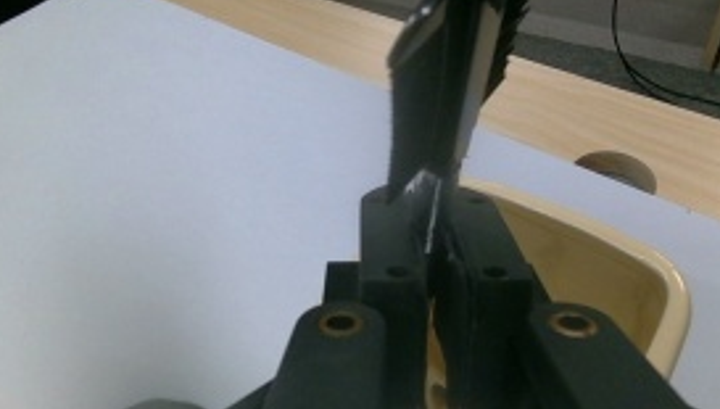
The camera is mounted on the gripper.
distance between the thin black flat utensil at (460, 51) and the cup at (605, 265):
4.1 in.
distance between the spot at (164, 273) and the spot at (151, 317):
1.1 in.
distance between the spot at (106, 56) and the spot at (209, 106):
5.3 in.
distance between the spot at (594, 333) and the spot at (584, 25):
64.6 in.
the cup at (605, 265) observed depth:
6.3 in.
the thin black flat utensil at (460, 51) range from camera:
3.2 in.
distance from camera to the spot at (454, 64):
3.3 in.
